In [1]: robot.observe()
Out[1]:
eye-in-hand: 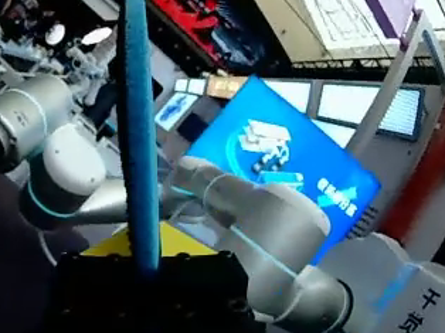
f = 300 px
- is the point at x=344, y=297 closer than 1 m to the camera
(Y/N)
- Y
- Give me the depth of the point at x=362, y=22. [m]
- ~4.64 m
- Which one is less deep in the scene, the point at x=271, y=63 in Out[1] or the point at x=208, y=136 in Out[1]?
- the point at x=208, y=136 in Out[1]
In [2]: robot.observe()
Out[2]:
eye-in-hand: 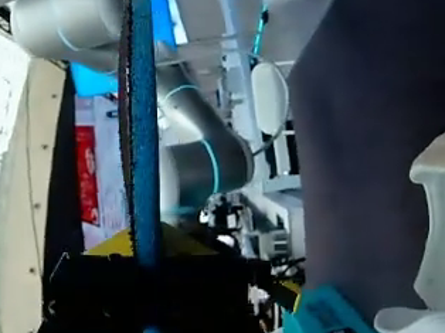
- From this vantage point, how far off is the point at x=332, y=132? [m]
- ~0.69 m
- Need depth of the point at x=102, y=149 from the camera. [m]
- ~6.62 m
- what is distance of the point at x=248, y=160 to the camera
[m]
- ~0.53 m
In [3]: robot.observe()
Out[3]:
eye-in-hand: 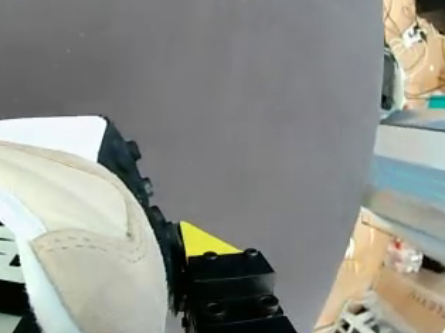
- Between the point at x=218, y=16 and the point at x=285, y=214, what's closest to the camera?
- the point at x=218, y=16
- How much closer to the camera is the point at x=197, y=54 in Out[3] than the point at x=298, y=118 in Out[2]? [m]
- 0.70 m
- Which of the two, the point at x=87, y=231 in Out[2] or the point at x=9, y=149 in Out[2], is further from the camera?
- the point at x=87, y=231 in Out[2]
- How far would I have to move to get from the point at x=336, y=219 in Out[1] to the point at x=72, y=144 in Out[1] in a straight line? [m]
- ~1.56 m
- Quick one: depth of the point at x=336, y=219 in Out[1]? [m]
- ~1.63 m
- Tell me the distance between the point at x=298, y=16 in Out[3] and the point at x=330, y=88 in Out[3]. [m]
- ~0.09 m
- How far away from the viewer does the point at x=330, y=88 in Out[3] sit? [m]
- ~0.33 m
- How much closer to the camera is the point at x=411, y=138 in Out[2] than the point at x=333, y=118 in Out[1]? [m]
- 3.09 m
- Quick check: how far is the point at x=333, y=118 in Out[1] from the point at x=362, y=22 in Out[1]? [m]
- ~2.62 m
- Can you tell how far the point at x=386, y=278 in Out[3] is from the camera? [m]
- ~1.72 m
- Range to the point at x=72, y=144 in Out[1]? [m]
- ~0.39 m
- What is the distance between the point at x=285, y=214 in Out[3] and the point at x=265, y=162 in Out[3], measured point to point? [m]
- ~0.07 m
